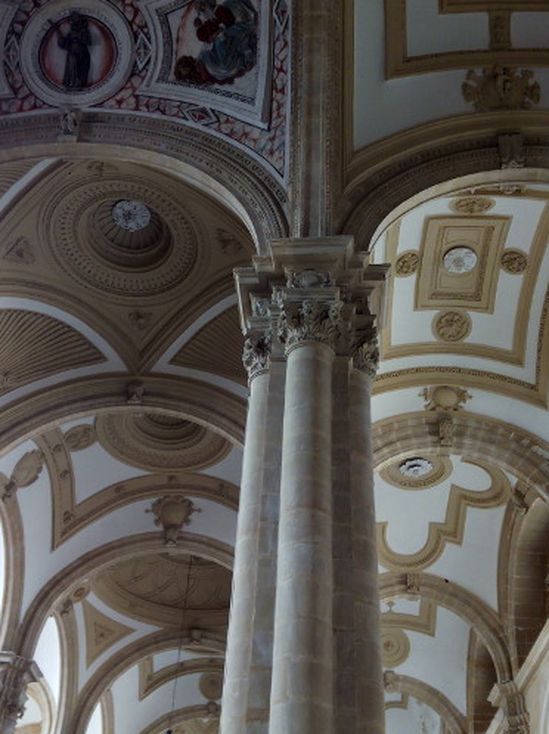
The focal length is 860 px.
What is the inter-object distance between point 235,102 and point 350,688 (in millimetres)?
6516

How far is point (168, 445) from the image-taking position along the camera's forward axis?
15019 mm

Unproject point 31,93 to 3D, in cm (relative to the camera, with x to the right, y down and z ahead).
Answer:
(-281, -316, 995)

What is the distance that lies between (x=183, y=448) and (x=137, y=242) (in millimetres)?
4293

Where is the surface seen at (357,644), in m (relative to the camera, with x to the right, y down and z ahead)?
(0.55, 1.84, 5.69)

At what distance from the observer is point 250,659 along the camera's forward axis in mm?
5653

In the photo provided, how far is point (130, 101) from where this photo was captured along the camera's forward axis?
990 cm

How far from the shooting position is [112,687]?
65.4 ft

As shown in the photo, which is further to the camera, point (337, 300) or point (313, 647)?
point (337, 300)

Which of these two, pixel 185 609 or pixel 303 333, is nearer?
pixel 303 333

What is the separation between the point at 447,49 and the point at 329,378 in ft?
14.6

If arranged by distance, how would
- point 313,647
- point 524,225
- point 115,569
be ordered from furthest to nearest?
point 115,569, point 524,225, point 313,647

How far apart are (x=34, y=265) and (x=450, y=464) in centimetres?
721

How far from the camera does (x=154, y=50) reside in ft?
32.5

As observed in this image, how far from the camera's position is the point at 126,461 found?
15.1 m

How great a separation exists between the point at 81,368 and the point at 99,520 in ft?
12.2

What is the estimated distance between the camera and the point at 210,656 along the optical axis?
20.5m

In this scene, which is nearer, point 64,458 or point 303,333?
point 303,333

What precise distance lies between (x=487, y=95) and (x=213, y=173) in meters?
3.01

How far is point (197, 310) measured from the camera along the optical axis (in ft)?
40.7

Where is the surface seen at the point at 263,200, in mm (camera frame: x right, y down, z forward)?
(-114, -1692, 8781)

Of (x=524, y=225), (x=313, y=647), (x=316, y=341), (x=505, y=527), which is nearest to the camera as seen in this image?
(x=313, y=647)

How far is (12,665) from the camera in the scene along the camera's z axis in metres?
13.7
